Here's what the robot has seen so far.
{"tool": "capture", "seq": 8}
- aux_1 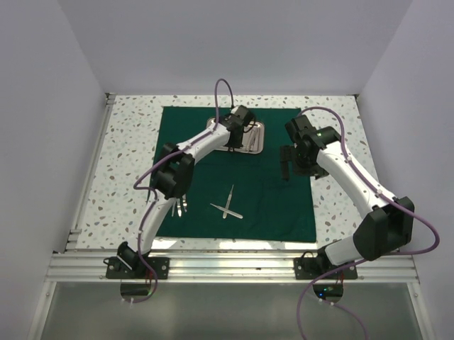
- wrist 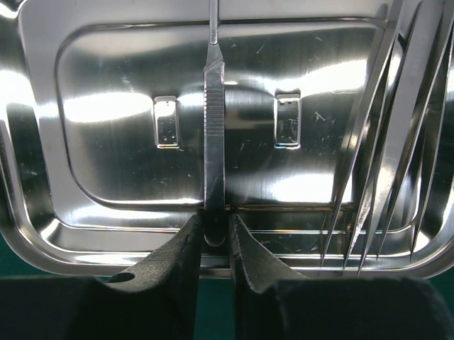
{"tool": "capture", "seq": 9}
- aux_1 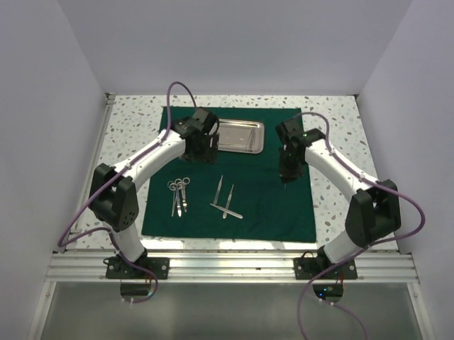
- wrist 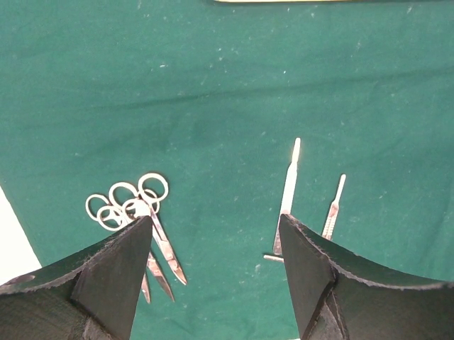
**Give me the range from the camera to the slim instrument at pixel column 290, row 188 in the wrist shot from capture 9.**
~10.3 in.

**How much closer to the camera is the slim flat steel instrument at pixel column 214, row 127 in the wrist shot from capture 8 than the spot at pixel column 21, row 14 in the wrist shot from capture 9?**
2.8 in.

